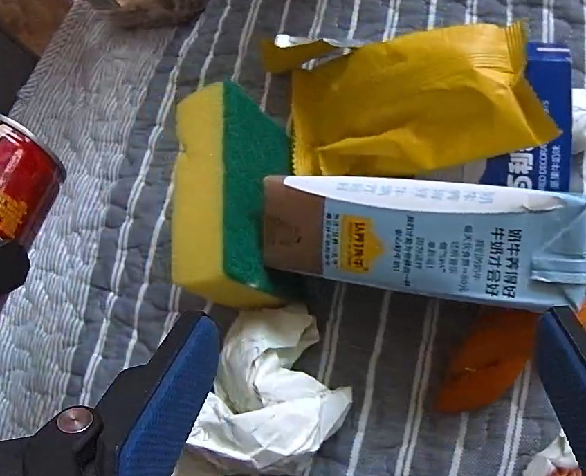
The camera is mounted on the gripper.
Query: between the spot at (x=381, y=133) and the spot at (x=495, y=141) which is further from camera
Result: The more distant is the spot at (x=381, y=133).
Query: how much behind the spot at (x=339, y=149) is the spot at (x=211, y=307)
(Unit: centimeters) Roughly is fine.
Result: Approximately 3 cm.
Query: Depth reading at the spot at (x=482, y=319)? (Unit: centimeters) Roughly is fine.
Result: Around 16 cm.
Query: If you stretched a string from the spot at (x=211, y=307) straight to the spot at (x=495, y=141), how long would it be? (Unit: centimeters) Roughly is fine.
Result: The distance is about 15 cm.
Query: depth from camera for the spot at (x=431, y=414)
(Unit: centimeters) Roughly is fine.
Result: Roughly 18 cm.
Query: What's the z-distance of the spot at (x=378, y=350) from the camera? (Unit: centimeters) Roughly is fine.
Result: Its depth is about 19 cm.
Query: what's the real distance the spot at (x=339, y=149) to the spot at (x=381, y=133)
(Unit: centimeters) Roughly is fine.
Result: Around 2 cm, point to point.
